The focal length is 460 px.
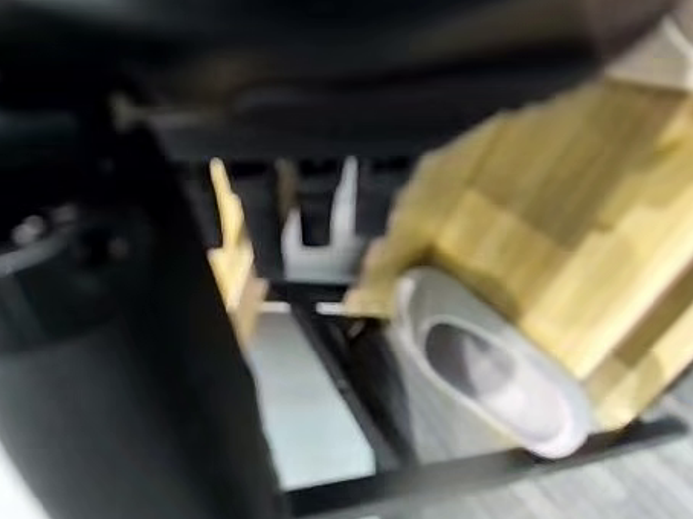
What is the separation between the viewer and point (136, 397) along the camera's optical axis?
2.47 inches

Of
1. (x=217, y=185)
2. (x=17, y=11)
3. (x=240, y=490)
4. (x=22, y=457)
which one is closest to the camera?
(x=17, y=11)

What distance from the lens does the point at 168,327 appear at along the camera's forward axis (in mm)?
64

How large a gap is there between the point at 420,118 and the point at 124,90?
0.127 feet

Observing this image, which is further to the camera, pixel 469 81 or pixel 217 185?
pixel 217 185

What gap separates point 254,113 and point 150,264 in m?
0.024

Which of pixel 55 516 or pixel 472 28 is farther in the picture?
pixel 55 516

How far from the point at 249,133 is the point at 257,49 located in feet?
0.066

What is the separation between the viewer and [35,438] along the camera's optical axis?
0.060 m

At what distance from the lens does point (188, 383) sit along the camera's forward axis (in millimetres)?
69

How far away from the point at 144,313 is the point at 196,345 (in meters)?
0.012

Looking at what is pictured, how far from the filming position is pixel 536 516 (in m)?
0.772

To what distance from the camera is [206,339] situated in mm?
71

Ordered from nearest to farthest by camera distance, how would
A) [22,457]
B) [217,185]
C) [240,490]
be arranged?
[22,457] < [240,490] < [217,185]

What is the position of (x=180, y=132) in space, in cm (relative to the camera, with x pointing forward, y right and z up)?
(6.7, -2.5, 1.9)

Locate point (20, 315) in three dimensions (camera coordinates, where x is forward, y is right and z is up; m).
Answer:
(0.050, -0.037, -0.006)

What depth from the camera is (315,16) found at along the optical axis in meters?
0.046

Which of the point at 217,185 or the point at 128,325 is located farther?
the point at 217,185

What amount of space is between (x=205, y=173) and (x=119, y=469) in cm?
6.9

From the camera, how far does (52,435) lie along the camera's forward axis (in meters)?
0.060

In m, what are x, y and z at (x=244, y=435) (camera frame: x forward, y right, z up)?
(0.084, -0.018, -0.032)

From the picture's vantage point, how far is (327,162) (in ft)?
0.358

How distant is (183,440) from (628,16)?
0.082 m
